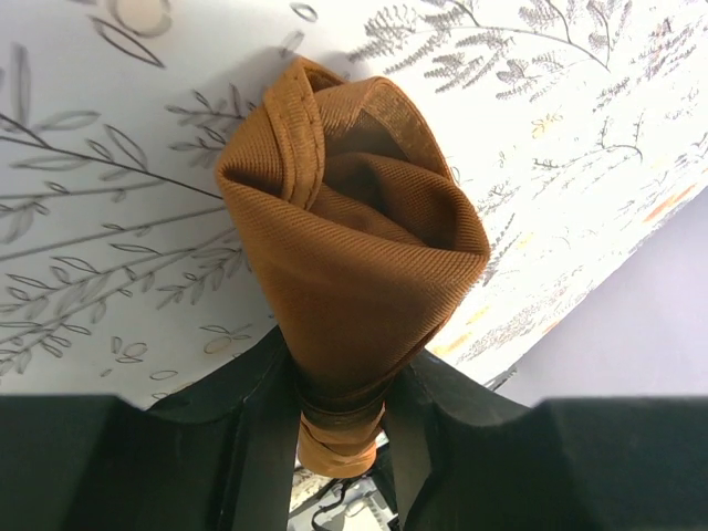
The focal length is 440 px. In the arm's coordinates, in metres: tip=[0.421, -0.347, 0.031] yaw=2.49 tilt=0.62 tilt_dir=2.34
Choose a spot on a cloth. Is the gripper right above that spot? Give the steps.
Cloth: at (365, 240)
Going straight down, the gripper lands at: (325, 302)
Error right in the image ≈ -0.010 m (as if seen from straight overhead; perspective puts the point's pixel right of the landing spot)
Error up in the image ≈ 0.076 m
Image right, in the arm's axes = (cos(yaw), sin(yaw)) = (cos(2.49), sin(2.49)) = (-0.795, 0.606)
Image up, in the arm's axes = (-sin(yaw), cos(yaw)) = (-0.606, -0.795)
Move = error right × image right + error up × image up = -0.010 × (-0.795, 0.606) + 0.076 × (-0.606, -0.795) = (-0.038, -0.066) m
Goal = tip + move = (0.421, -0.347) + (-0.038, -0.066) = (0.383, -0.413) m
Distance to move = √((-0.038)² + (-0.066)²) = 0.076 m
Lined up (within 0.02 m)? 0.076 ≥ 0.02, so no
